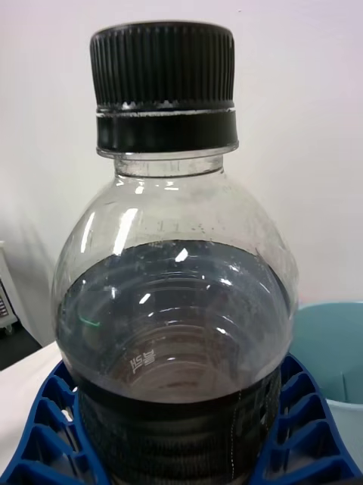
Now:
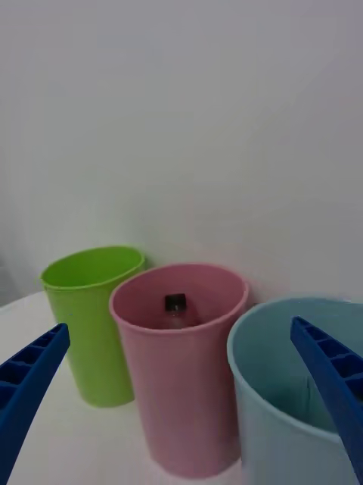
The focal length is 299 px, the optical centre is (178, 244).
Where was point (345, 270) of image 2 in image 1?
out of view
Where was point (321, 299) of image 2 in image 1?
[346, 307]
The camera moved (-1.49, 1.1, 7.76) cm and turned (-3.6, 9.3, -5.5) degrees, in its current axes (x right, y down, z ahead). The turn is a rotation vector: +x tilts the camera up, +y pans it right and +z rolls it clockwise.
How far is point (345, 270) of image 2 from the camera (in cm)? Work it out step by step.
Match in image 1: out of view, so can't triangulate
Depth ≈ 30.8 cm
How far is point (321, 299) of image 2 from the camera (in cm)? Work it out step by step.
Match in image 1: (346, 307)
Lens distortion: small
With the camera's turn undone = (346, 307) rotated by (3.6, -9.3, 5.5) degrees = (280, 296)
Shift in x = 280 - 321 = -41 px
Pixels from centre = 280 - 178 = 102 px
Depth = (focal length × move right - pixels from centre × move ahead) / shift = (299 × (-1.49) - 102 × 7.76) / (-41) = (-445.51 - 791.52) / (-41) = -1237.03 / (-41) = 30.2 cm
